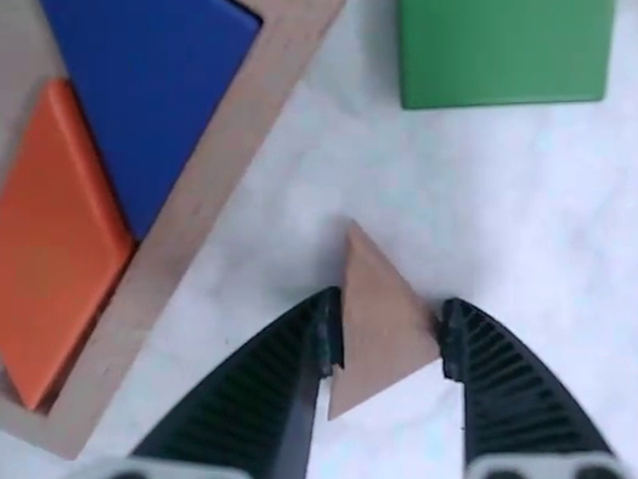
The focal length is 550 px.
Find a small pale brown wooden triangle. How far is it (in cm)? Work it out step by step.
Location: (377, 322)
Edge pixels: (342, 321), (434, 330)
Apparent size = √((434 − 342)² + (330 − 321)²) = 92 px
Real size ≈ 1.9 cm
Distance = focal length × real size ÷ apparent size = 550 × 1.9 ÷ 92 = 11.4 cm
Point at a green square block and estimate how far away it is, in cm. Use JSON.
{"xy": [502, 15], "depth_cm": 8.7}
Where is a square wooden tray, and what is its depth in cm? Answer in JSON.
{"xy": [241, 142], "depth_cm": 9.8}
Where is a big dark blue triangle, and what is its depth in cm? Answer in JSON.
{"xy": [139, 57], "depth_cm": 9.2}
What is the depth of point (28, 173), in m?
0.099
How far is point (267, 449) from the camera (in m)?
0.083
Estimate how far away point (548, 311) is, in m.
0.119
